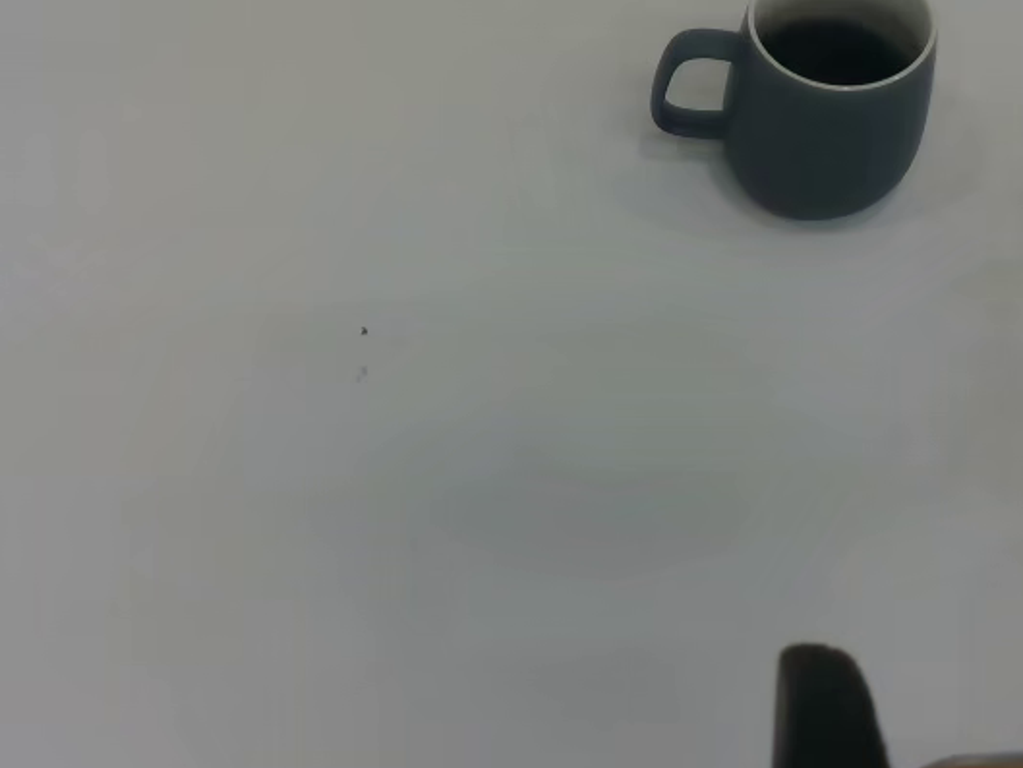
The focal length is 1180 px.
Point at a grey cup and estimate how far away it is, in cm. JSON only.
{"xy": [828, 117], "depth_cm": 52.4}
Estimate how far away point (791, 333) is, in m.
0.56
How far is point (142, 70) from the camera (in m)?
0.64
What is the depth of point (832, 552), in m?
0.51
